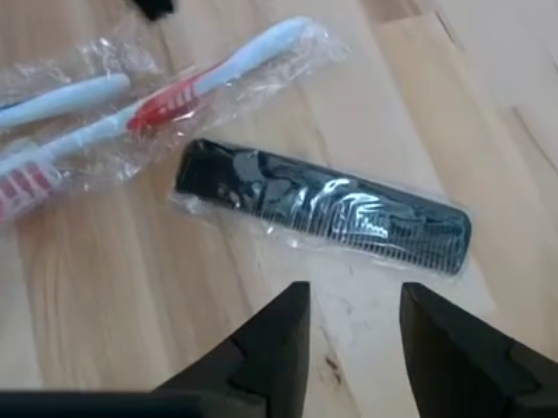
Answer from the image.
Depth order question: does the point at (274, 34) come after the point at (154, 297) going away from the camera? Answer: Yes.
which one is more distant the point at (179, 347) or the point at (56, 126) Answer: The point at (56, 126).
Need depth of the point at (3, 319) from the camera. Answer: 17.6 cm.
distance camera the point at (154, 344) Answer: 17.4 cm.
